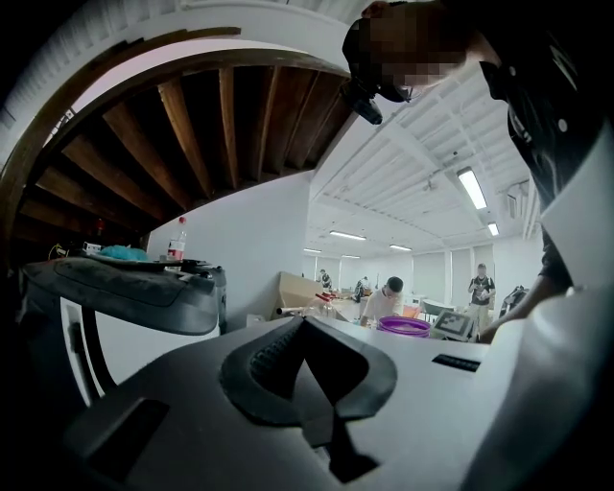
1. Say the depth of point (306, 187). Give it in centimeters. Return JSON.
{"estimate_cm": 180.9}
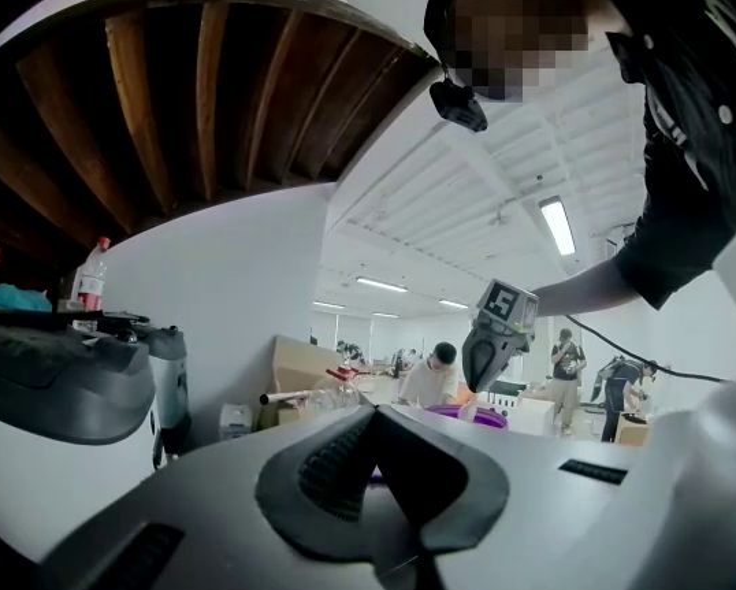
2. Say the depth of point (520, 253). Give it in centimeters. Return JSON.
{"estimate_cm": 275.4}
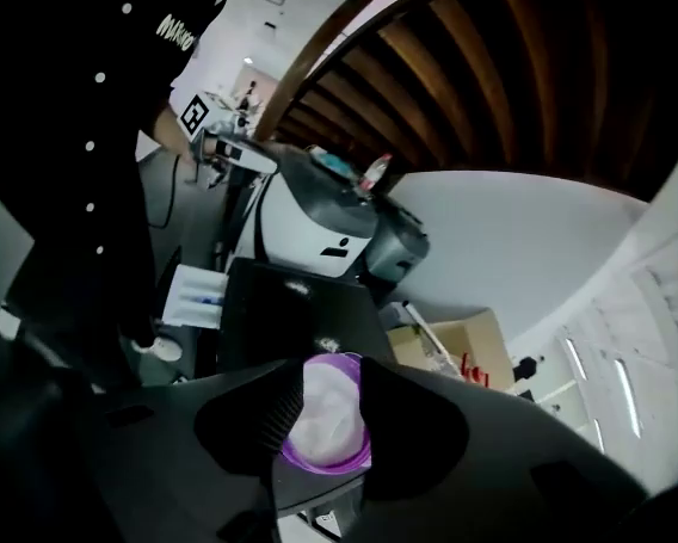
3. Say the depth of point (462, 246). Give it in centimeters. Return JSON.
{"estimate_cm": 123.2}
